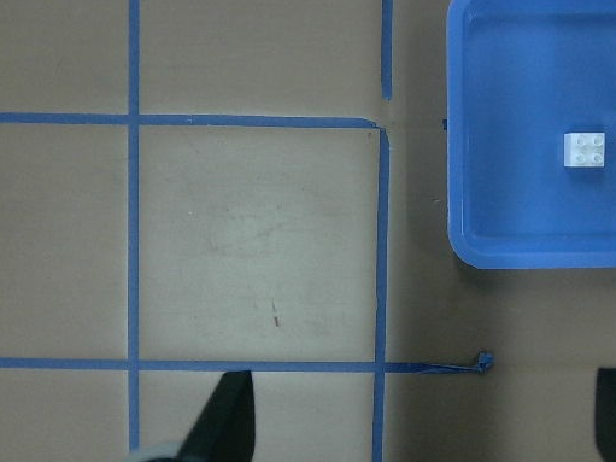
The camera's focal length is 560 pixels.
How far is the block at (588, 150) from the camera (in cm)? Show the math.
Real size: about 3.7 cm
Opposite edges: (564, 150), (604, 150)
Size in pixels = 604 - 564 = 40 px
Distance from the camera = focal length * real size / size in pixels = 560 * 3.7 / 40 = 51.8 cm
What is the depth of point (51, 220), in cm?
53.6
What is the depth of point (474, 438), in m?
0.55
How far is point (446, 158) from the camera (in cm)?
54.1
